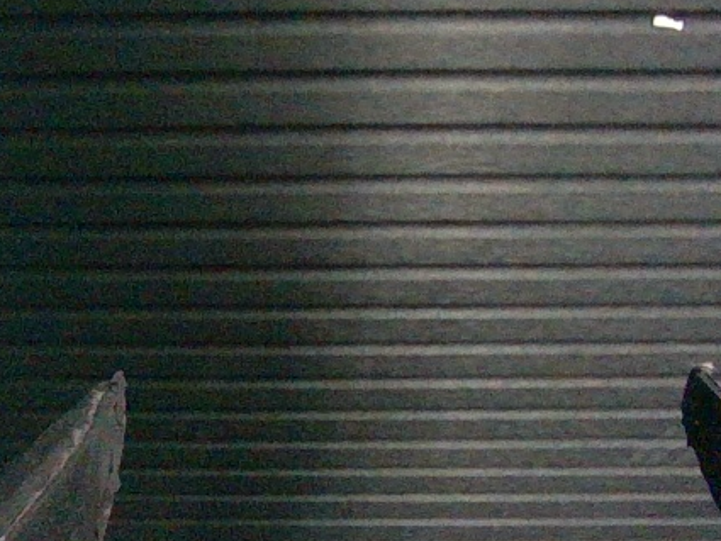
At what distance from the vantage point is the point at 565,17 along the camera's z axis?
0.870ft

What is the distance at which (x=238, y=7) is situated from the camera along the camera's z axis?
0.835 feet

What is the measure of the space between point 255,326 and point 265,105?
114mm

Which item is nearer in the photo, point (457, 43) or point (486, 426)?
point (457, 43)

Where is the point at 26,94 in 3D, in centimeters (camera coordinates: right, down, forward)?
(-13.6, -7.2, 27.0)

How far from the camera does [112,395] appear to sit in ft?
0.31

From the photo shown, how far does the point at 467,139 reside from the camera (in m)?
0.29

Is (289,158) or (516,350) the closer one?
(289,158)

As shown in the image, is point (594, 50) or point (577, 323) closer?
point (594, 50)

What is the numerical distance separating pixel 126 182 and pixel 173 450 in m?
0.17

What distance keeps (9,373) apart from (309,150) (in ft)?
0.64

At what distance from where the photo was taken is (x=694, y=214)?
314mm

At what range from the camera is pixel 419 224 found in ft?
1.02

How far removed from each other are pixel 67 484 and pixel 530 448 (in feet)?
1.13

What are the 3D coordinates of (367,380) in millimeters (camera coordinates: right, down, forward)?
(3, 57, 360)

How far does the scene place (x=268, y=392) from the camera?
1.186 feet

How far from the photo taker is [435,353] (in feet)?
1.16

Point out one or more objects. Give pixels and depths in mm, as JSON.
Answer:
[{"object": "slats", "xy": [338, 163], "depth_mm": 294}]
